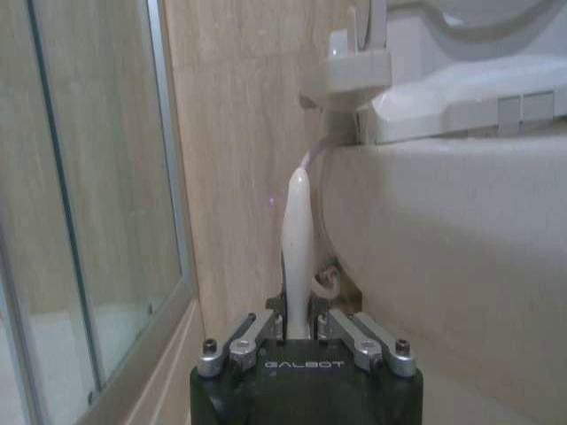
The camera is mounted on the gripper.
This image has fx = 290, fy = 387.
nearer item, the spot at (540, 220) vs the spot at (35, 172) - the spot at (540, 220)
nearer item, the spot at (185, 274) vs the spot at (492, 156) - the spot at (492, 156)
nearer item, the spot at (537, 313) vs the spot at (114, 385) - the spot at (537, 313)
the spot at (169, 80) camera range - 24.6 inches
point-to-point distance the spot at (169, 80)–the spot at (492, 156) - 24.2 inches
